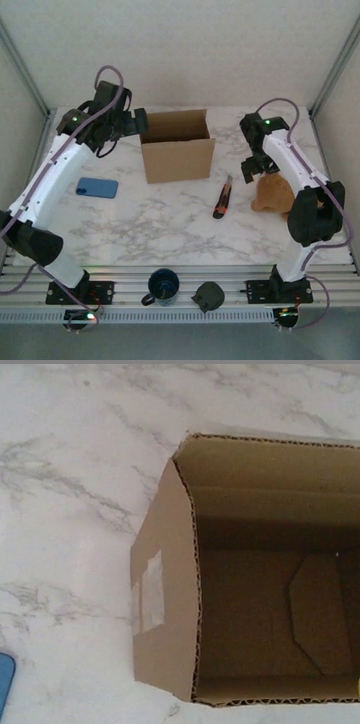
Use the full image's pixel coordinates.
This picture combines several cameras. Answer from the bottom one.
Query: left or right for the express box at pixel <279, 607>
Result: right
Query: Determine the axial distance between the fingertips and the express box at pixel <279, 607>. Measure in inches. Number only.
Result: 10.7
